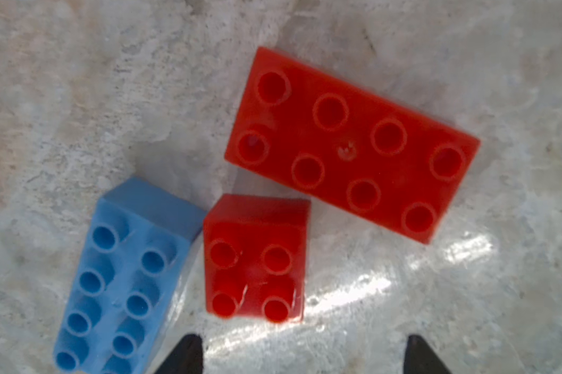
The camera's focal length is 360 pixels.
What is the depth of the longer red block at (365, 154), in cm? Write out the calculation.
True size ≈ 6.3 cm
Opposite edges: (241, 101), (454, 193)
Size in pixels = √((454 − 241)² + (193 − 101)²) = 232 px
Distance = focal length × true size / size in pixels = 360 × 6.3 / 232 = 9.8 cm
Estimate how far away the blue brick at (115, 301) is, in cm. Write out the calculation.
True size ≈ 6.6 cm
Opposite edges: (88, 373), (160, 188)
Size in pixels = √((160 − 88)² + (373 − 188)²) = 199 px
Distance = focal length × true size / size in pixels = 360 × 6.6 / 199 = 11.9 cm
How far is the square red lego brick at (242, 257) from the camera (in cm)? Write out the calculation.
True size ≈ 2.9 cm
Opposite edges: (204, 255), (305, 261)
Size in pixels = √((305 − 204)² + (261 − 255)²) = 101 px
Distance = focal length × true size / size in pixels = 360 × 2.9 / 101 = 10.3 cm
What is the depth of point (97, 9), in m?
0.12
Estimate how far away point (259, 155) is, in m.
0.10
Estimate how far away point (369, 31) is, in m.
0.11
